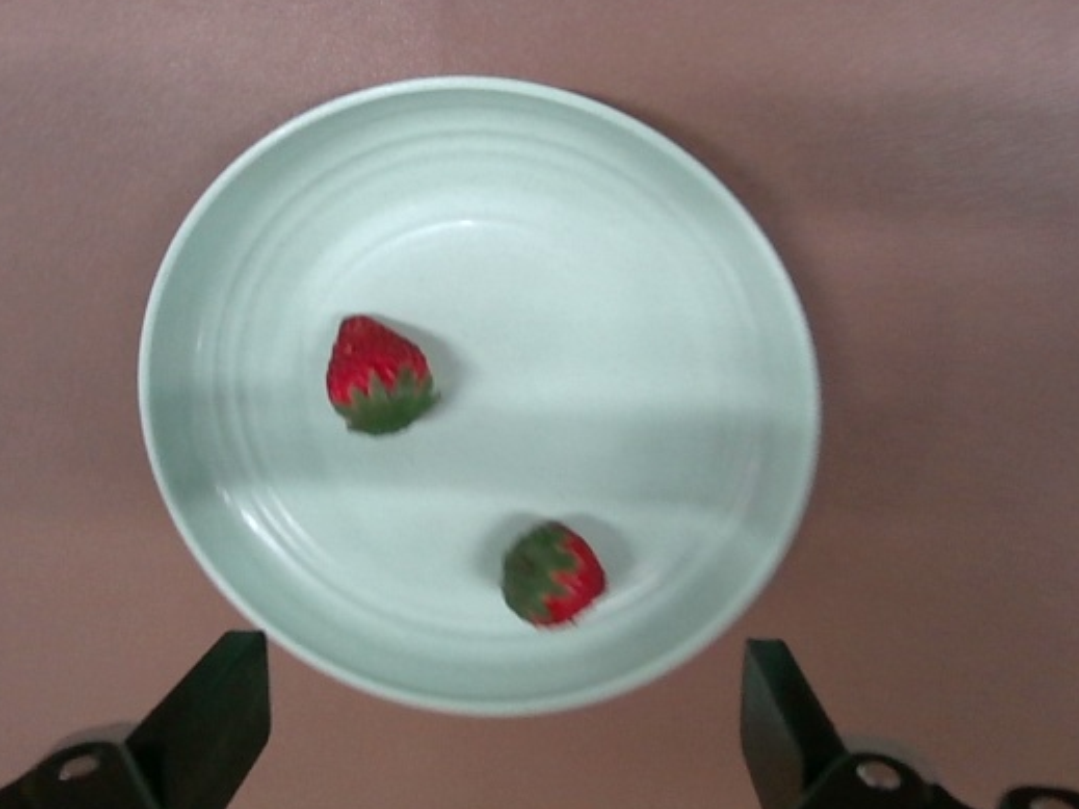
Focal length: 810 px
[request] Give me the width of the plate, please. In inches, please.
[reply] 7.7 inches.
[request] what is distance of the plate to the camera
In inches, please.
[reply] 8.8 inches.
